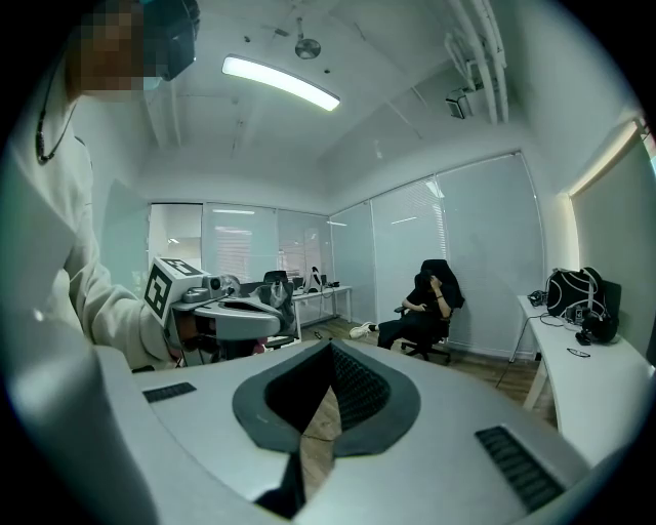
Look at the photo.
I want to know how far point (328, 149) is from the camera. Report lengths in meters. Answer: 2.828
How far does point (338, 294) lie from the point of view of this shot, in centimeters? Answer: 325.5
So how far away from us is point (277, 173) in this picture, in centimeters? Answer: 252.9
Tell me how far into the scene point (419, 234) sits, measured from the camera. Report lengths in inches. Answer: 76.5
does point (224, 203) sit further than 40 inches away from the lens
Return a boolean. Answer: True
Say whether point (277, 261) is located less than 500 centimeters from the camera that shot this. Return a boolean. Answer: True
